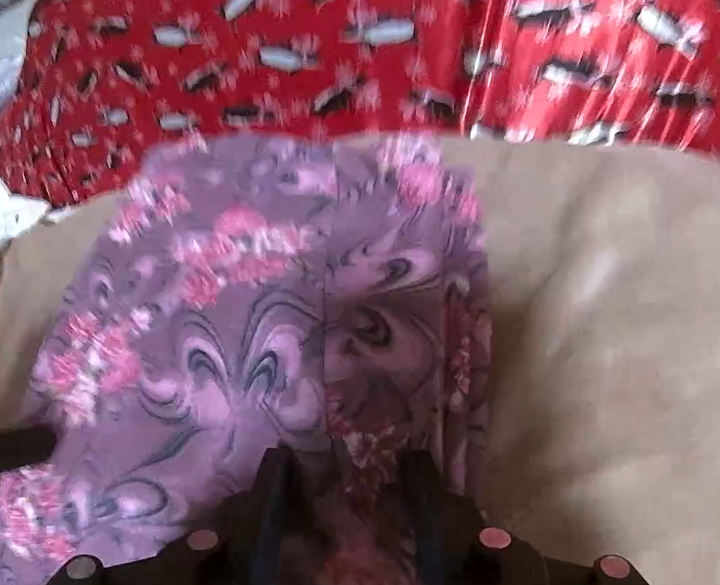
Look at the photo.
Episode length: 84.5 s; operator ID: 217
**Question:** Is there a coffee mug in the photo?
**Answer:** No, there isn't.

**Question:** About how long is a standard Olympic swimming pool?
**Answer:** 50 metres

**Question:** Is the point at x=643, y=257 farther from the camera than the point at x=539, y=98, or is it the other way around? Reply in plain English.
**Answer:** Of the point at x=643, y=257 and the point at x=539, y=98, the camera is farther from the point at x=539, y=98.

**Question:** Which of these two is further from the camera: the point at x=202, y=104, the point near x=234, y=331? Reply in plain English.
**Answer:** Looking at the point at x=202, y=104 and the point near x=234, y=331, the one further back is the point at x=202, y=104.

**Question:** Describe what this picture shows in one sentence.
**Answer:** A black gripper reaches over a folded purple floral cloth lying on a tan fabric surface, with shiny red patterned material behind it.

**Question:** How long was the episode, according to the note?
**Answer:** The episode was 84.5 seconds long.

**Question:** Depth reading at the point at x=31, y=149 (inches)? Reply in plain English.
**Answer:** The z-distance from the camera to the point at x=31, y=149 is 16.9 inches.

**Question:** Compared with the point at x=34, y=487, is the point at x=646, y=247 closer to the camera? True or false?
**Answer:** False

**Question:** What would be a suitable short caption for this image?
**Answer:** Gripper poised over folded floral fabric.

